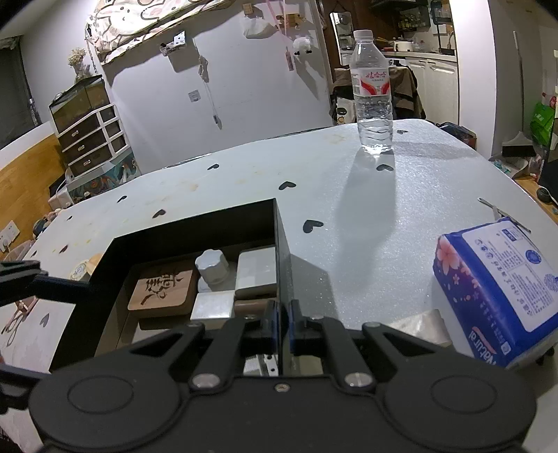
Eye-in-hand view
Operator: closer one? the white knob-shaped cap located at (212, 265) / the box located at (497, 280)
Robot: The box.
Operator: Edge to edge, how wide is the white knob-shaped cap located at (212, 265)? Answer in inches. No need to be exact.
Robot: 1 inch.
